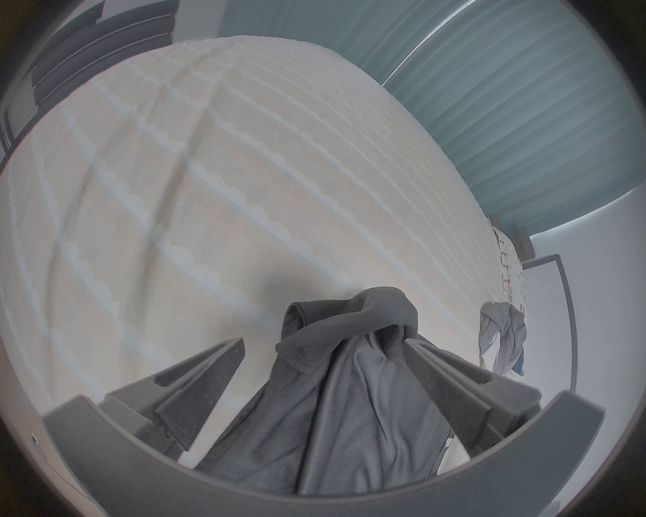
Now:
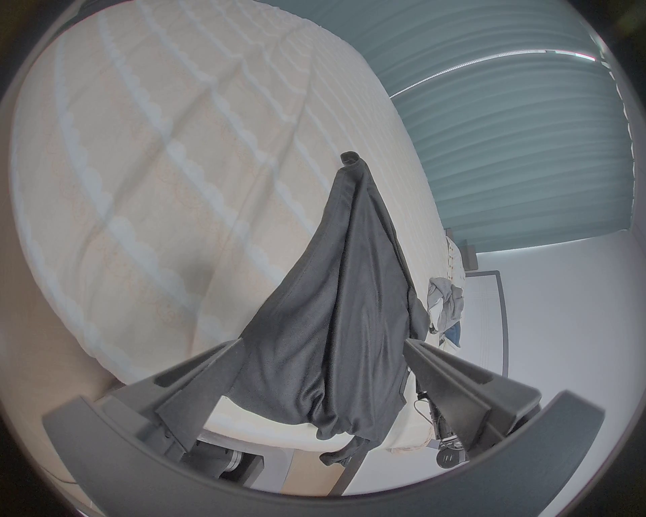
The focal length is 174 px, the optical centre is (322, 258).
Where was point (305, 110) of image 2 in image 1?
[188, 174]
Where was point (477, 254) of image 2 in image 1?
[531, 238]
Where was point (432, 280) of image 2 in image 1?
[484, 310]
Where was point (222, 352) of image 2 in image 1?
on the gripper
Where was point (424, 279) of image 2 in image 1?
[473, 317]
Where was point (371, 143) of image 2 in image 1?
[350, 157]
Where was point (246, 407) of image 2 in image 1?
out of view
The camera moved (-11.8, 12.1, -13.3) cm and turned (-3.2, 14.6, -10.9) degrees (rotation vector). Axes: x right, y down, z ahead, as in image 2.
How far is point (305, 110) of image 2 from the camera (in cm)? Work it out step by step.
In image 1: (188, 174)
Lens distortion: too large to triangulate
Depth by eye: about 22.9 cm
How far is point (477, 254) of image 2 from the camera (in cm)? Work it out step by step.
In image 1: (531, 238)
Lens distortion: too large to triangulate
Depth by eye: about 148.5 cm
